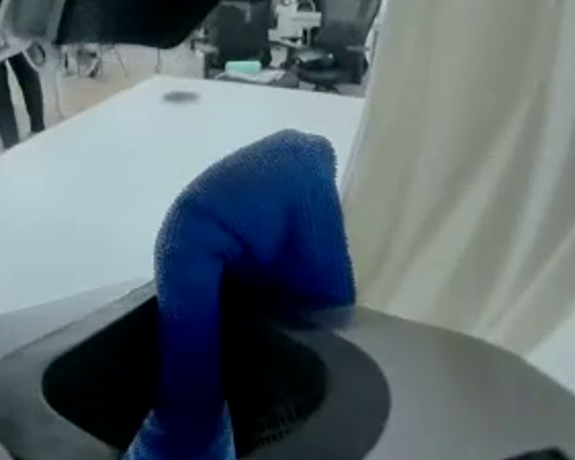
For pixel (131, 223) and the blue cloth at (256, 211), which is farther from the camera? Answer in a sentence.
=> Of pixel (131, 223) and the blue cloth at (256, 211), the one sitting further away is pixel (131, 223).
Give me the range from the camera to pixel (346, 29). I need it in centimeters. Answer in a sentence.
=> From the viewpoint of this photo, pixel (346, 29) is 213.1 cm away.
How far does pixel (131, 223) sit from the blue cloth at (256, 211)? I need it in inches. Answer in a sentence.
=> In the real scene, the blue cloth at (256, 211) and pixel (131, 223) are separated by 7.4 in, point to point.
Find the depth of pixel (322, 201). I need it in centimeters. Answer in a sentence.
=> Relative to the camera, pixel (322, 201) sits at a depth of 7.4 cm.
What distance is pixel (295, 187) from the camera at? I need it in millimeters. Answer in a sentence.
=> The depth of pixel (295, 187) is 72 mm.
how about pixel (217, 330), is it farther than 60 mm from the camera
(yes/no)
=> Yes.
